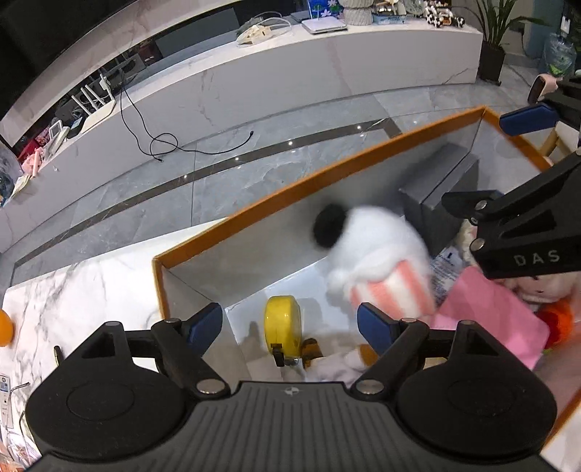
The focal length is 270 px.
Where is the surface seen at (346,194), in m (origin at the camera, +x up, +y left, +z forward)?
(0.033, -0.035, 0.166)

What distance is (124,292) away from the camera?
0.25m

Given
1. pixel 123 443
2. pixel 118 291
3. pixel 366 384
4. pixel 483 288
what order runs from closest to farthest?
pixel 123 443 → pixel 366 384 → pixel 483 288 → pixel 118 291

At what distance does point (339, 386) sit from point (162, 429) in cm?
4.4

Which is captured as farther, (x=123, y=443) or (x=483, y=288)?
(x=483, y=288)

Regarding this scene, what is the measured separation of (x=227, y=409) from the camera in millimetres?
52

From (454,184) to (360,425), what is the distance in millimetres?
163

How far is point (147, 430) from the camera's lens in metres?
0.04

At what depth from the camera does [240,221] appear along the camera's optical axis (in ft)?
0.49

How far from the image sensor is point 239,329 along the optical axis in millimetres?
207

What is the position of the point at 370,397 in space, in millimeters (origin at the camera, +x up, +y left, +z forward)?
(-37, -20, 58)

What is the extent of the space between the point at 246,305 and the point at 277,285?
0.03 metres

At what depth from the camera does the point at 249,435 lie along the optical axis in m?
0.04

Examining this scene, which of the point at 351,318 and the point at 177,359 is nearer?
the point at 177,359

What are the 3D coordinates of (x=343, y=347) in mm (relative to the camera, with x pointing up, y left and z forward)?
(-72, -38, 185)

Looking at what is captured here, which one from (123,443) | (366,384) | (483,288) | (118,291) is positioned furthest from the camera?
(118,291)

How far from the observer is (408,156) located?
0.16 m

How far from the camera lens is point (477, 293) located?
146 mm

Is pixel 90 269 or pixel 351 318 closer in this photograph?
pixel 351 318

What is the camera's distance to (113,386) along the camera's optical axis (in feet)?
0.17

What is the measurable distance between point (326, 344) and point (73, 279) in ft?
1.08

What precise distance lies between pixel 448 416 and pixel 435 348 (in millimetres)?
44

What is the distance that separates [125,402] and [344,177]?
0.487ft
